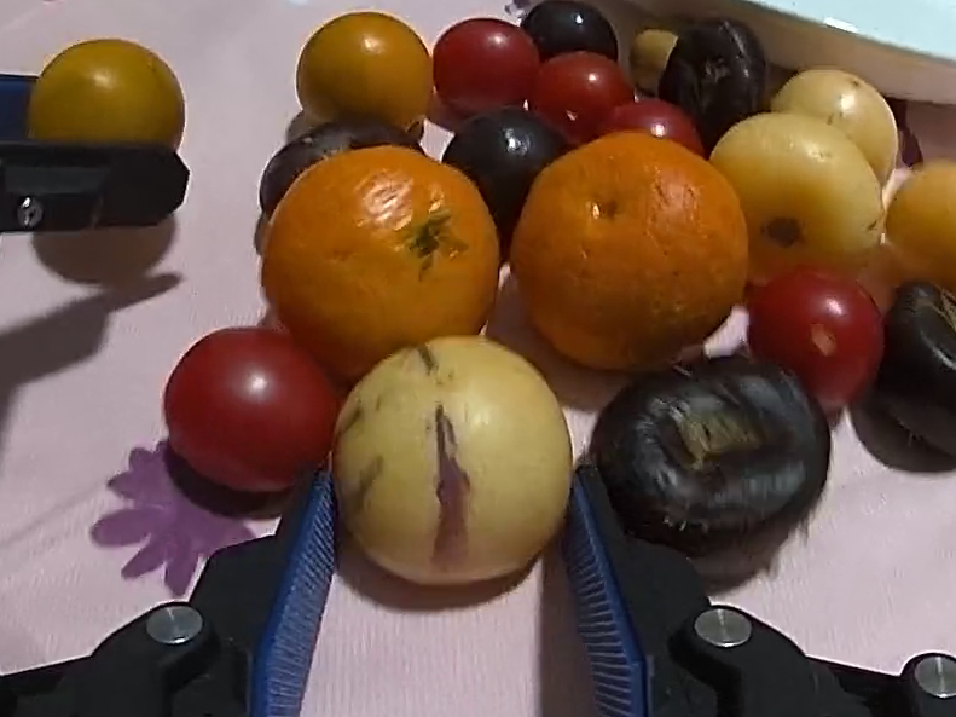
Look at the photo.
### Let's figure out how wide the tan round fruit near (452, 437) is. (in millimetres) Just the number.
37

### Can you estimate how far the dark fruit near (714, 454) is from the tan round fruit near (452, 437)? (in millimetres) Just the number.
43

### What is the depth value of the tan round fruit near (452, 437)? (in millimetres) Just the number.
105

